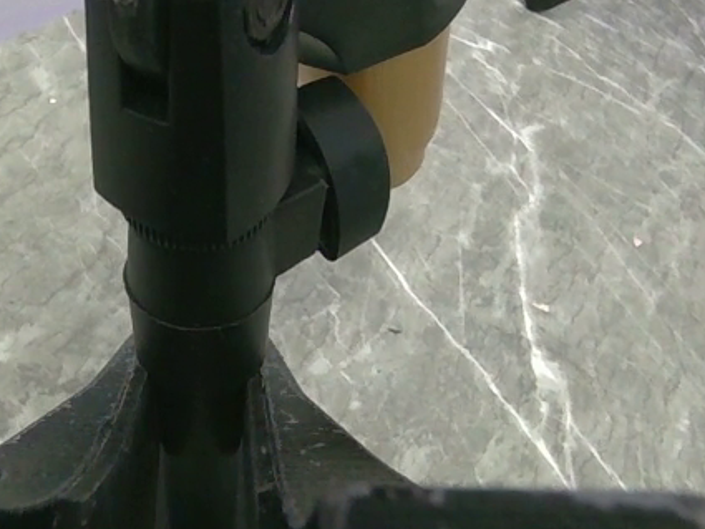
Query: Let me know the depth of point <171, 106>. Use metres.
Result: 0.078 m
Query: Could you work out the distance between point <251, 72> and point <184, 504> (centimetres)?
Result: 8.6 cm
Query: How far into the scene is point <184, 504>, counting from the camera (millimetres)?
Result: 130 mm
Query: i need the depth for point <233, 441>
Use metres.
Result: 0.123 m
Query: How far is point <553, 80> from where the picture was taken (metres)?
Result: 0.428 m
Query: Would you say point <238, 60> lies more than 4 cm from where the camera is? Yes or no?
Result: Yes
